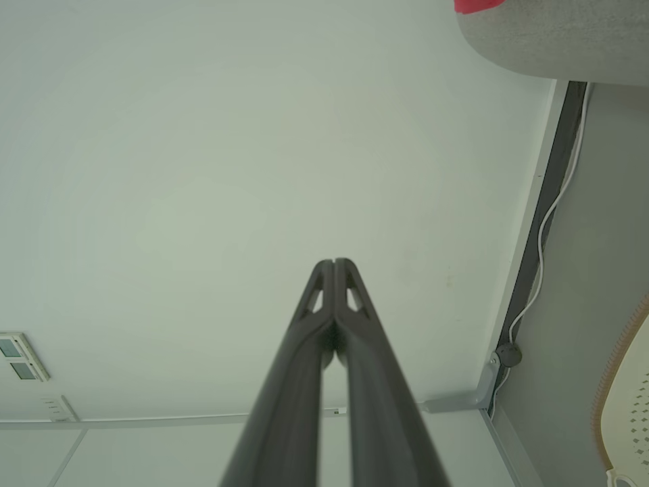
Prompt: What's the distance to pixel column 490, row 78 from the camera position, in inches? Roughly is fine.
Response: Approx. 22 in

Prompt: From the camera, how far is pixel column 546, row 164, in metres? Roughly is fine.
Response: Approx. 0.63 m

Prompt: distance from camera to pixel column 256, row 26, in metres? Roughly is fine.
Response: Approx. 0.50 m

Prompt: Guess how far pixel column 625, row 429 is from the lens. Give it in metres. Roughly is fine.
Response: Approx. 0.42 m

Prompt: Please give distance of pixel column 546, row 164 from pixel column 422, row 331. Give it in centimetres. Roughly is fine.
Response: Approx. 45 cm

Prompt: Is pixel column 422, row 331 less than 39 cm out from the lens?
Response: No

